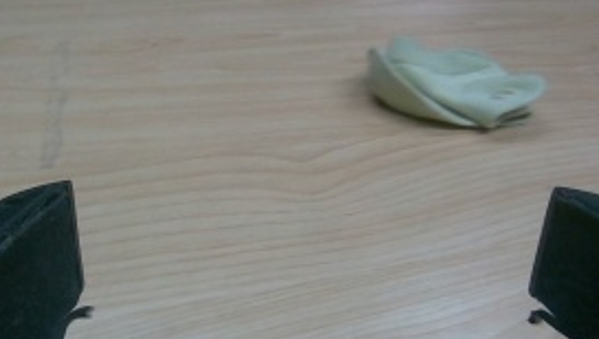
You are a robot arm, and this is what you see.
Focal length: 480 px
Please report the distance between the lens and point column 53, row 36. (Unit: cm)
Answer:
34 centimetres.
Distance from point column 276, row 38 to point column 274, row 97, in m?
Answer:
0.10 metres.
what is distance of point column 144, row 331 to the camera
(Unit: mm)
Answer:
153 millimetres.
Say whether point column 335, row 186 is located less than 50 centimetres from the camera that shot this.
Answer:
Yes.
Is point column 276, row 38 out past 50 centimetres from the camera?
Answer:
No.
